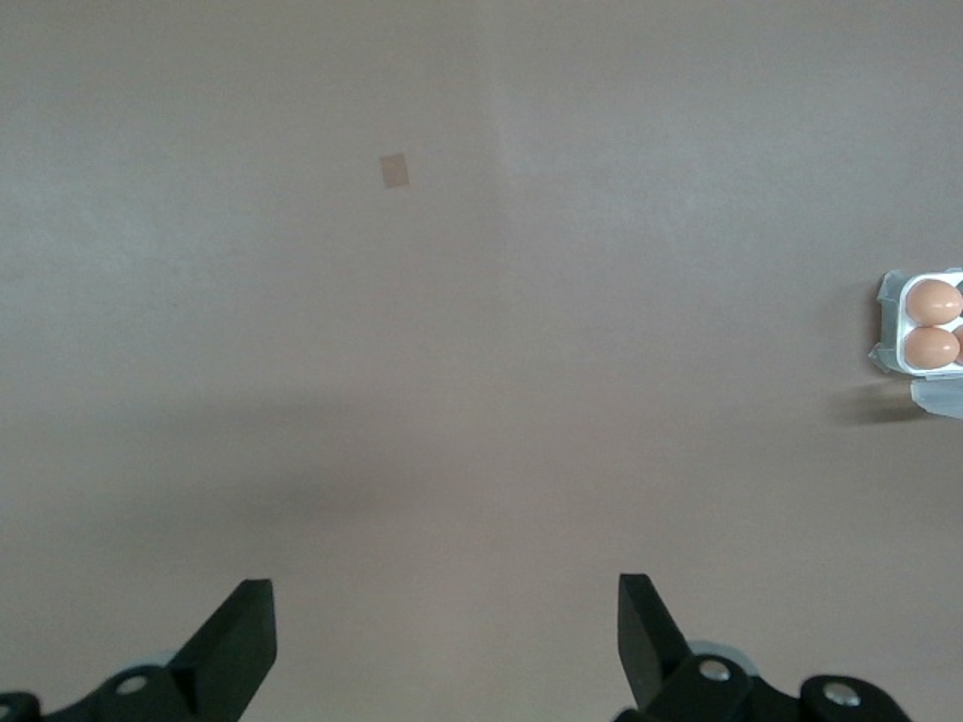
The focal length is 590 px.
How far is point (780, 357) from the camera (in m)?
0.591
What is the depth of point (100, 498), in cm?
59.5
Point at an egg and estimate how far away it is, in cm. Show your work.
Location: (935, 301)
Edges: (934, 279), (934, 324)
Size in pixels = 324 - 279 = 45 px
Real size ≈ 4.2 cm
Distance = focal length × real size / size in pixels = 590 × 4.2 / 45 = 55.1 cm
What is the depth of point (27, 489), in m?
0.591
